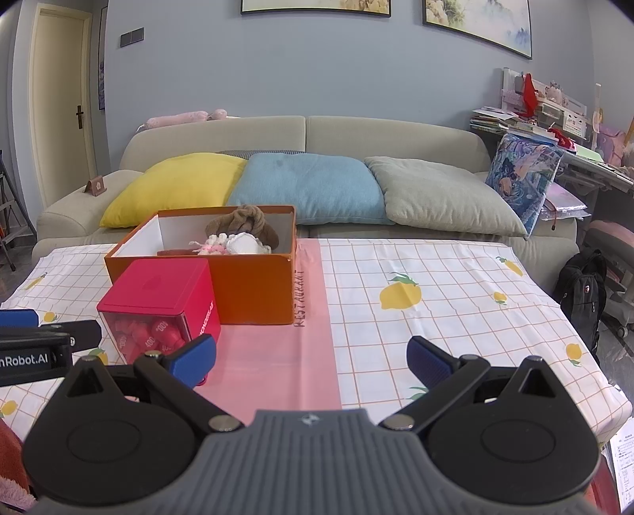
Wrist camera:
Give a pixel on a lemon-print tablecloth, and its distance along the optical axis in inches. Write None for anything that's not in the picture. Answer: [436, 277], 21.5 inches
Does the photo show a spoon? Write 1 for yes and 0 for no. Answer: 0
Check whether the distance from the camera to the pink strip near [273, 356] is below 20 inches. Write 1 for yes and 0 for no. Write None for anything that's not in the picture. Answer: 1
